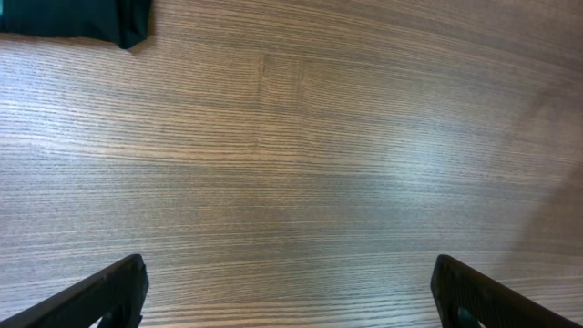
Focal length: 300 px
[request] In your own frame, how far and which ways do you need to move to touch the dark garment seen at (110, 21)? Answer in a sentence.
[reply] The TCP reaches the dark garment after a tool-frame translation of 121 mm left, 72 mm up and 148 mm forward.
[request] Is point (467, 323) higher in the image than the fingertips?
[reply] No.
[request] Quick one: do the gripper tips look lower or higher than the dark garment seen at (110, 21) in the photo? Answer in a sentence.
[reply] The gripper tips are lower in the photo.
